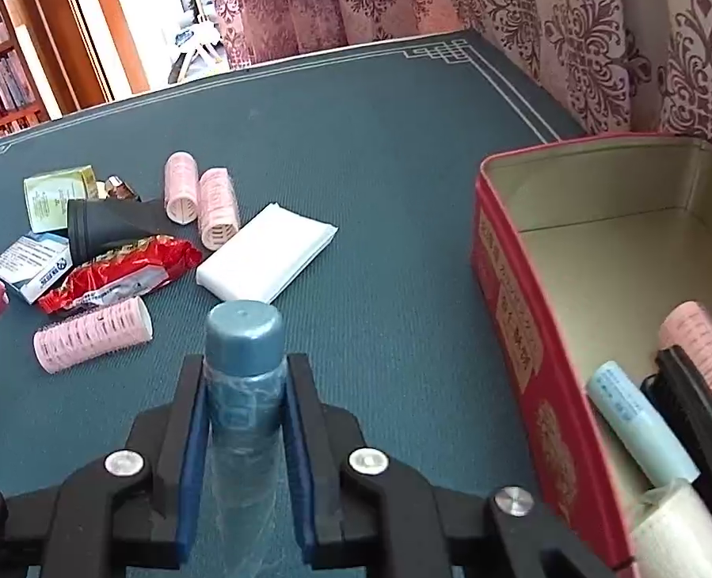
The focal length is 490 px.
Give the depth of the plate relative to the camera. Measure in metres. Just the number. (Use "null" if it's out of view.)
null
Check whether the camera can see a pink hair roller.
yes
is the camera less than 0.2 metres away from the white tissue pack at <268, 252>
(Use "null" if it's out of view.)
no
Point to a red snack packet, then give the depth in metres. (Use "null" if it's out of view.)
<122, 279>, 0.277 metres
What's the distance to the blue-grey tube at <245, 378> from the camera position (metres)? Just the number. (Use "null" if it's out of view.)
0.100
